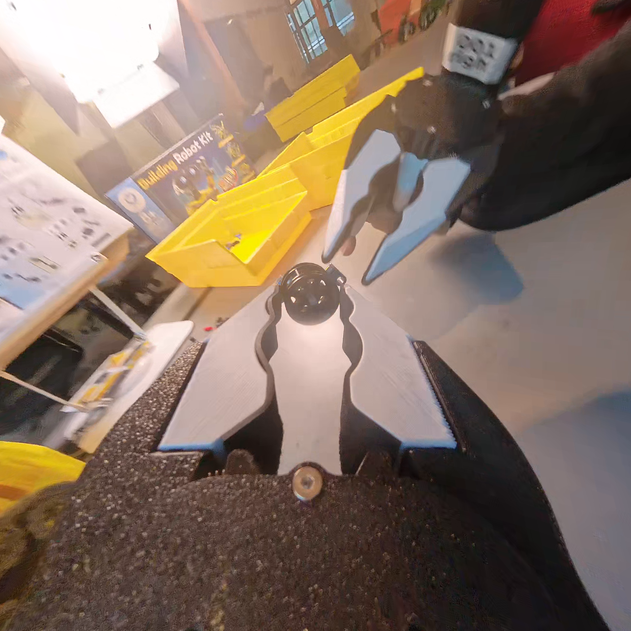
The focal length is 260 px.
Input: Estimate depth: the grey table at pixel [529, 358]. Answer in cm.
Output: 17.5 cm
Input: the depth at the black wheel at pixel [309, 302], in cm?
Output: 13.8 cm
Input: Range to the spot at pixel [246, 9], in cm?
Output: 158.9 cm
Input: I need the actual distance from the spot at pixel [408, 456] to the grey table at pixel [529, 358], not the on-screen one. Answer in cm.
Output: 16.4 cm
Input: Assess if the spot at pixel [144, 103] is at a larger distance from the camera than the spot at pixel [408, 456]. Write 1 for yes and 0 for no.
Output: 1
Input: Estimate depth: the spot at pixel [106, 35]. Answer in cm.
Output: 48.5 cm
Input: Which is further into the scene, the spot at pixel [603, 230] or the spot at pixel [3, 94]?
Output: The spot at pixel [3, 94]
